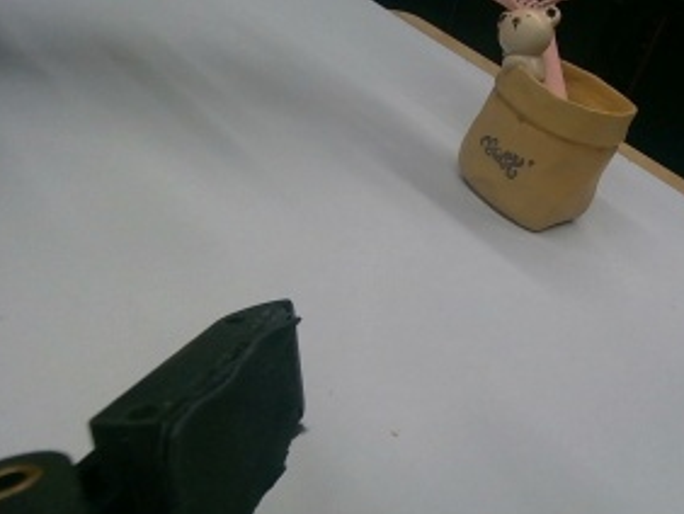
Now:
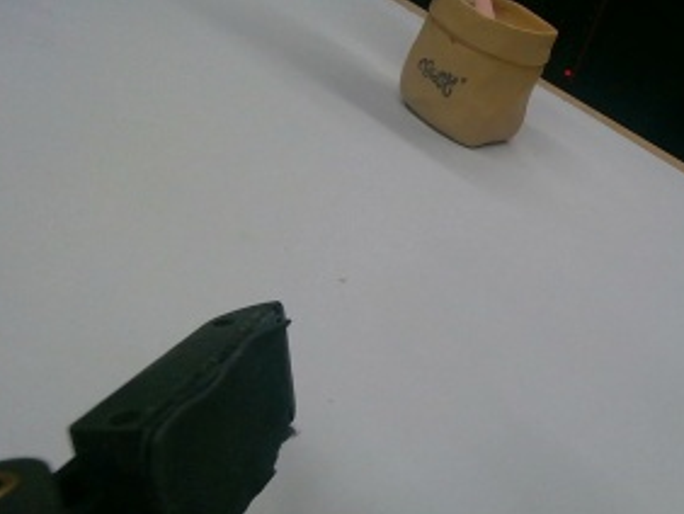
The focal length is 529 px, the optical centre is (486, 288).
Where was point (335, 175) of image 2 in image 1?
[389, 279]
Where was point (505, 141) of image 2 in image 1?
[571, 221]
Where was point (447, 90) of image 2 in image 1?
[512, 172]
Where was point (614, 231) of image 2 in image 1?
out of view
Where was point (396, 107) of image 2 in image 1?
[454, 183]
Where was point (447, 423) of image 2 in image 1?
out of view
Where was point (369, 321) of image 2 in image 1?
[425, 489]
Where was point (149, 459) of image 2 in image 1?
on the gripper
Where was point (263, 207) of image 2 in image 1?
[309, 330]
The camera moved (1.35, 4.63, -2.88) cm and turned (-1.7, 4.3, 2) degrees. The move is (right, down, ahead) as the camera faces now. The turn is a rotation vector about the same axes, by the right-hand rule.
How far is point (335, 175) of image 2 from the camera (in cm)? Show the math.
In image 1: (389, 279)
Lens distortion: small
Without the rotation = (389, 279) rotated by (1.7, -4.3, -2) degrees = (347, 267)
Parallax in y = 267 - 175 = 92 px
Pixels from centre = 267 - 288 = -21 px
Depth = (focal length * move down - pixels from centre * move ahead) / parallax = (529 * 4.63 - (-21) * (-2.88)) / 92 = (2449.27 - 60.48) / 92 = 2388.79 / 92 = 26.0 cm
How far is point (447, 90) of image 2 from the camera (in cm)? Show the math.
In image 1: (512, 172)
Lens distortion: small
Without the rotation = (512, 172) rotated by (1.7, -4.3, -2) degrees = (468, 155)
Parallax in y = 155 - 90 = 65 px
Pixels from centre = 155 - 288 = -133 px
Depth = (focal length * move down - pixels from centre * move ahead) / parallax = (529 * 4.63 - (-133) * (-2.88)) / 65 = (2449.27 - 383.04) / 65 = 2066.23 / 65 = 31.8 cm
